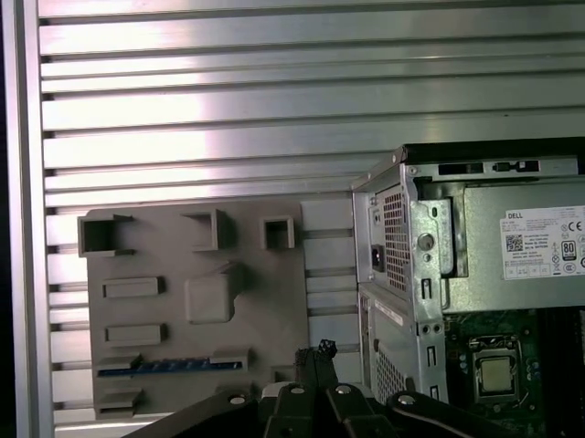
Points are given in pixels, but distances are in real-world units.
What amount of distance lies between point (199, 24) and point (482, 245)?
1.137ft

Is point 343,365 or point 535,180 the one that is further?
point 343,365

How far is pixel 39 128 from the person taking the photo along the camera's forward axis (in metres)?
0.371

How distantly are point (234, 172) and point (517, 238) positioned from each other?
0.848 feet

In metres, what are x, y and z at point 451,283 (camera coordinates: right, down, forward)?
(0.095, 0.036, 0.216)

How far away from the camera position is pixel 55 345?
364 mm

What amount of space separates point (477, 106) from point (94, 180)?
0.410m

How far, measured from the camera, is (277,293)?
365mm

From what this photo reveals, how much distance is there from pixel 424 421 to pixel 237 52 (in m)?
0.377

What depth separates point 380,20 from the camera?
0.382 m

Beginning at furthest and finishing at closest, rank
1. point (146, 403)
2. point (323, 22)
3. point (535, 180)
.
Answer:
1. point (323, 22)
2. point (146, 403)
3. point (535, 180)

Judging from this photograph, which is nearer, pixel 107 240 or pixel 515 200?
pixel 515 200

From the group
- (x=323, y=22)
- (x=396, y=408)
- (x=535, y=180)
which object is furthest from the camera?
(x=323, y=22)

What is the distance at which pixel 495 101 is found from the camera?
383 mm

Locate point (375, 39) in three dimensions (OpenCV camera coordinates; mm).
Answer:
(88, -195, 381)

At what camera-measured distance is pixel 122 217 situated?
34.4cm

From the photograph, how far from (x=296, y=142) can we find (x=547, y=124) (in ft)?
0.889

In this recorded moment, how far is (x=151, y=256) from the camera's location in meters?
0.362

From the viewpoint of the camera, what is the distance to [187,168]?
0.373 metres

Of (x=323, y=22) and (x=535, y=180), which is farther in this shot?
(x=323, y=22)

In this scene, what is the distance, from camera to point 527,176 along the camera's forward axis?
21.0 cm

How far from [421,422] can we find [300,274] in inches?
10.74

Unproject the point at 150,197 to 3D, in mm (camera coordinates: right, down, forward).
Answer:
(-146, -26, 371)
